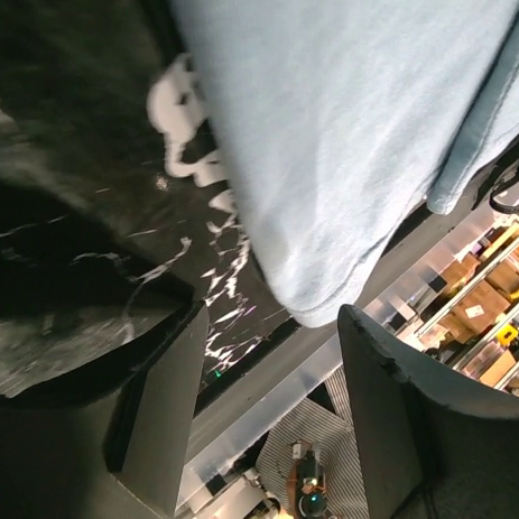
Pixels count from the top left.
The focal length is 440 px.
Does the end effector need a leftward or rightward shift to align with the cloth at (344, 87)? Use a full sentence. In the photo, the cloth at (344, 87) is found to the right of the gripper.
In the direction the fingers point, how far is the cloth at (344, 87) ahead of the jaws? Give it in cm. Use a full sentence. The fingertips would come level with the cloth at (344, 87) after a forward move of 1.5 centimeters.
